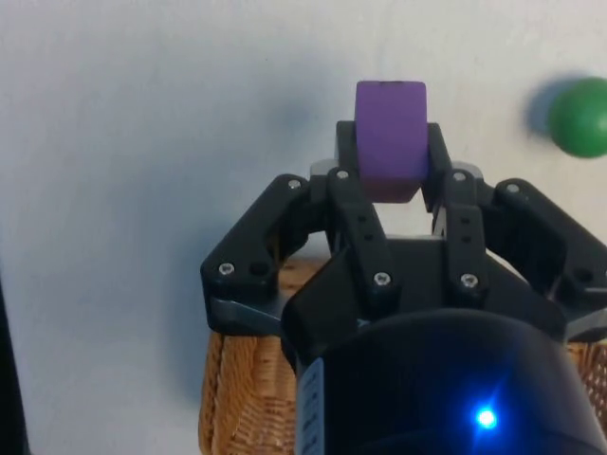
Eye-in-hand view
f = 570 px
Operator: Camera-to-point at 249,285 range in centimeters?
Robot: 15.1
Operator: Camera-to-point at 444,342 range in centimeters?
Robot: 11.2
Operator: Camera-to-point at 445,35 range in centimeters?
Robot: 30.7
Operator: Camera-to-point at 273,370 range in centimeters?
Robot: 44.3
